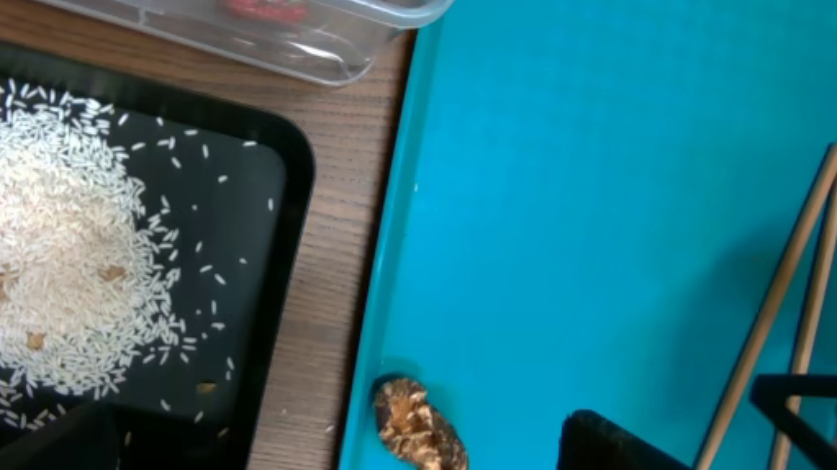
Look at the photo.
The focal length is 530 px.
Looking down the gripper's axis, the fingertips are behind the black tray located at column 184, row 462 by 12.3 cm.
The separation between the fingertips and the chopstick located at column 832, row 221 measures 38.8 cm.
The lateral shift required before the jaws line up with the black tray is 8.0 cm left.
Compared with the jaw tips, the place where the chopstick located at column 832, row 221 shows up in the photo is higher.
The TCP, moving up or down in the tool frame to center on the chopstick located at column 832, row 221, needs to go 6.0 cm down.
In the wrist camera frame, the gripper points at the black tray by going down.
